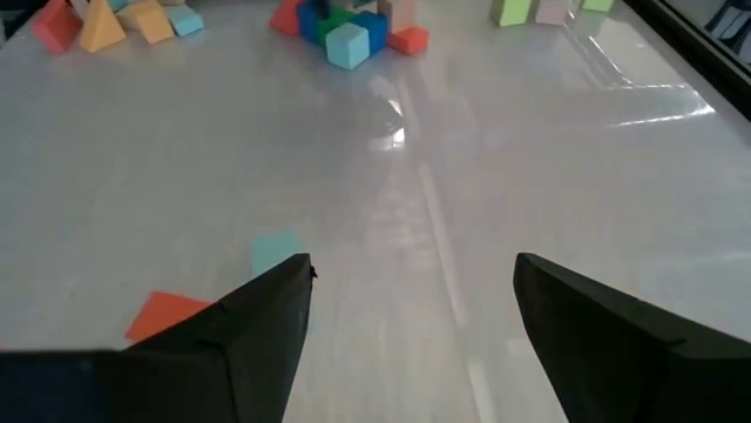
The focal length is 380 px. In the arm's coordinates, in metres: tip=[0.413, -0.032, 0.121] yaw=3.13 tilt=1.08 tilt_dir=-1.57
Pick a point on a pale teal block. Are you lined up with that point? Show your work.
Pale teal block: at (185, 21)
Where the gripper would land, going straight down: (400, 398)
Error right in the image ≈ -0.222 m
Error up in the image ≈ 0.371 m
Image right, in the arm's axes = (cos(yaw), sin(yaw)) = (cos(3.13), sin(3.13)) = (-1.000, 0.012)
Image up, in the arm's axes = (-sin(yaw), cos(yaw)) = (-0.012, -1.000)
Move = error right × image right + error up × image up = -0.222 × (-1.000, 0.012) + 0.371 × (-0.012, -1.000) = (0.218, -0.374) m
Target = tip + move = (0.413, -0.032) + (0.218, -0.374) = (0.631, -0.406) m
Length of the move = √(0.218² + (-0.374)²) = 0.433 m
Lined up (within 0.02 m)? 0.433 ≥ 0.02, so no
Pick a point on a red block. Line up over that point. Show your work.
Red block: at (407, 41)
Where the gripper would land, going straight down: (400, 398)
Error right in the image ≈ 0.019 m
Error up in the image ≈ 0.318 m
Image right, in the arm's axes = (cos(yaw), sin(yaw)) = (cos(3.13), sin(3.13)) = (-1.000, 0.012)
Image up, in the arm's axes = (-sin(yaw), cos(yaw)) = (-0.012, -1.000)
Move = error right × image right + error up × image up = 0.019 × (-1.000, 0.012) + 0.318 × (-0.012, -1.000) = (-0.023, -0.318) m
Target = tip + move = (0.413, -0.032) + (-0.023, -0.318) = (0.390, -0.350) m
Length of the move = √((-0.023)² + (-0.318)²) = 0.319 m
Lined up to begin with (within 0.02 m)? 0.319 ≥ 0.02, so no
